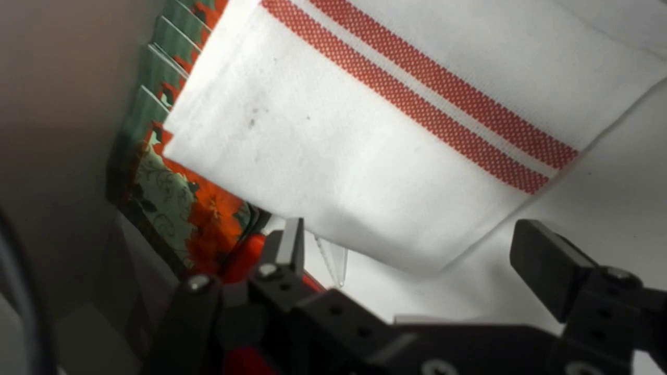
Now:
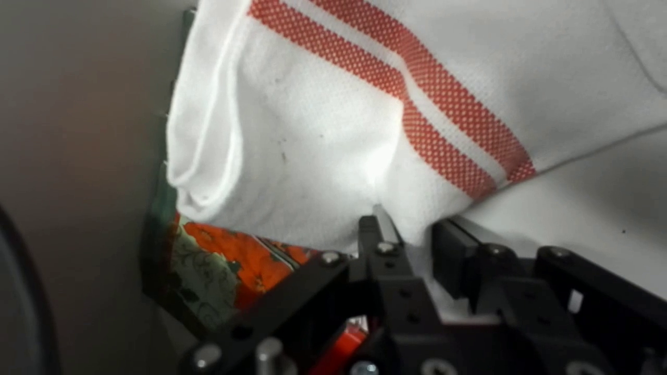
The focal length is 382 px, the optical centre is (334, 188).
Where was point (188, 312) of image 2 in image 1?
[146, 220]
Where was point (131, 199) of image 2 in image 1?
[107, 113]
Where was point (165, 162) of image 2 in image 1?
[142, 86]
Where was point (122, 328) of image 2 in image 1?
[83, 225]
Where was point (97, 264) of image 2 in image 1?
[69, 165]
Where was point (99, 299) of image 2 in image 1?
[67, 196]
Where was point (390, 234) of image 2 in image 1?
moved
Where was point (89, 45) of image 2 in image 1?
out of view
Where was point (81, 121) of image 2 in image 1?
[72, 39]
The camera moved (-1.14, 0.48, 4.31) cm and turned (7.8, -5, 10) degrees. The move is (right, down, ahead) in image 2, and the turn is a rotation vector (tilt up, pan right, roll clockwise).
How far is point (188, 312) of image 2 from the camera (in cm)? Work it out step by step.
In image 1: (146, 220)
Lens distortion: small
With the camera's turn undone = (146, 220) rotated by (-7.8, 5, -10) degrees = (194, 300)
Disparity in y = 300 - 312 = -12 px
Pixels from centre = 300 - 188 = 112 px
Depth = (focal length * move down - pixels from centre * move ahead) / disparity = (382 * 0.48 - 112 * 4.31) / (-12) = (183.36 - 482.72) / (-12) = -299.36 / (-12) = 24.9 cm
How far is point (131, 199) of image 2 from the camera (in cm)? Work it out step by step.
In image 1: (107, 113)
Lens distortion: small
With the camera's turn undone = (107, 113) rotated by (-7.8, 5, -10) degrees = (147, 203)
Disparity in x = 147 - 131 = 16 px
Pixels from centre = 147 - 334 = -187 px
Depth = (focal length * move right - pixels from centre * move ahead) / disparity = (382 * (-1.14) - (-187) * 4.31) / 16 = (-435.48 - (-805.97)) / 16 = 370.49 / 16 = 23.2 cm
